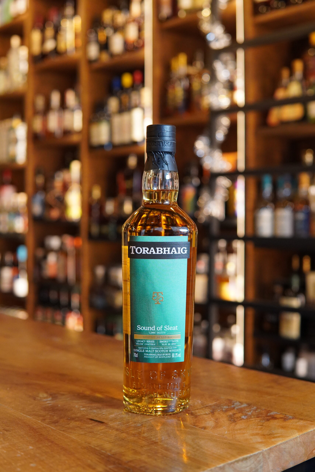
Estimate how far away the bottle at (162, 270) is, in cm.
61.5
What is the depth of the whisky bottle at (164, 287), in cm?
61.5
